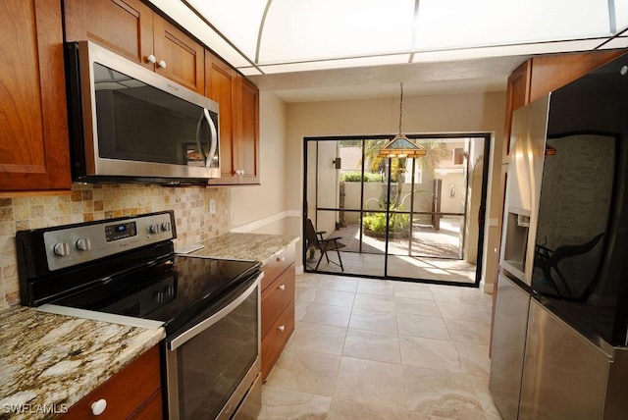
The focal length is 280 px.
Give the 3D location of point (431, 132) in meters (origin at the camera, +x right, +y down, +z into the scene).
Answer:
(1.49, -0.98, 3.57)

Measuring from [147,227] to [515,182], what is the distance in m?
2.03

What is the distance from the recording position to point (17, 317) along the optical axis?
3.12 feet

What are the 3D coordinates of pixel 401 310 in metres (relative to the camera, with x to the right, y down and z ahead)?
(0.94, 1.08, 3.02)

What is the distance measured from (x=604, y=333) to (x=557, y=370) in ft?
1.08

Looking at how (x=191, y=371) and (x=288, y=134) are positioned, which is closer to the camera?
(x=191, y=371)

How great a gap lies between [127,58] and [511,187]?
198cm

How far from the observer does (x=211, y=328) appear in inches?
45.1

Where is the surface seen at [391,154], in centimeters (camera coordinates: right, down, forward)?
(82, -59, 297)

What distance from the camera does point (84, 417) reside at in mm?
677

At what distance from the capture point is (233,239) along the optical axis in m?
2.23

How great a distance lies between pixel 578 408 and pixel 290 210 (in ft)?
11.1

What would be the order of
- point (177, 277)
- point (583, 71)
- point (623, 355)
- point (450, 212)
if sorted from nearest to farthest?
point (623, 355) < point (177, 277) < point (583, 71) < point (450, 212)

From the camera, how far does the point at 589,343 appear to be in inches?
40.1

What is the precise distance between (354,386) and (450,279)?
8.77ft

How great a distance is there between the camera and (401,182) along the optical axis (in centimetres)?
408

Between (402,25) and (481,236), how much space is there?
3125 millimetres

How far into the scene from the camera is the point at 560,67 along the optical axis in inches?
66.3

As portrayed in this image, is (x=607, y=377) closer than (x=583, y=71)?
Yes

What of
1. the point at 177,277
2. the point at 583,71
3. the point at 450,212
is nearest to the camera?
the point at 177,277

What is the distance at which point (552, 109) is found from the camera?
50.1 inches

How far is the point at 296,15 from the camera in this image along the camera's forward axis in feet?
5.10

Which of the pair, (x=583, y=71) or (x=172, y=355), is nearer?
(x=172, y=355)
